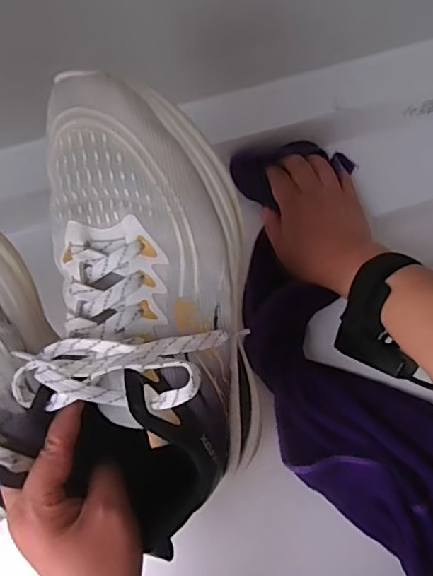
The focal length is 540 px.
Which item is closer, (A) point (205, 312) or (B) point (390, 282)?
(A) point (205, 312)

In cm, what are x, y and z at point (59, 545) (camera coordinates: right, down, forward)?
(-8.3, 14.0, 29.7)

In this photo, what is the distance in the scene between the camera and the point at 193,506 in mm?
323

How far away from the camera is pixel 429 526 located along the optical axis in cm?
40.1

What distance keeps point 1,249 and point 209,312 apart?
125 mm

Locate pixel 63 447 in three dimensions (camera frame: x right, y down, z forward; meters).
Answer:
(-0.085, 0.092, 0.316)

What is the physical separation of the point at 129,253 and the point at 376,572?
0.346 metres

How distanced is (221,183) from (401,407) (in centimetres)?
25.1

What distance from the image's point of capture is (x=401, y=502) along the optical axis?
0.407 m

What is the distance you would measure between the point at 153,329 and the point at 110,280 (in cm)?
3.7

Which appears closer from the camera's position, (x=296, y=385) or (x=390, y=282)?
(x=390, y=282)

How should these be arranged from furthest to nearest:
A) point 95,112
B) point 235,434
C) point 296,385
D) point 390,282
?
point 296,385, point 390,282, point 235,434, point 95,112

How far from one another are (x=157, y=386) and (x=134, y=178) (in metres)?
0.113

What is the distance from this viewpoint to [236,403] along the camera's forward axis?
0.351 meters

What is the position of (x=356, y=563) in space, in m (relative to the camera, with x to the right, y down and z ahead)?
(0.122, 0.243, 0.440)

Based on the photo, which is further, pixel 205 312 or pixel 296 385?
pixel 296 385

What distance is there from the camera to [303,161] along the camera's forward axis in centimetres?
52.0

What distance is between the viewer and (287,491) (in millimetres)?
471

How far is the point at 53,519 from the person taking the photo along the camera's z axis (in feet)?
0.973

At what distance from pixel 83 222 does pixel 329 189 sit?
0.848 feet

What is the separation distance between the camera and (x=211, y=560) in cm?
45.1

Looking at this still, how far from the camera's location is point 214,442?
0.319m

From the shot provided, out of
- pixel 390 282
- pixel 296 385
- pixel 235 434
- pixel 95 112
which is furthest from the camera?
pixel 296 385
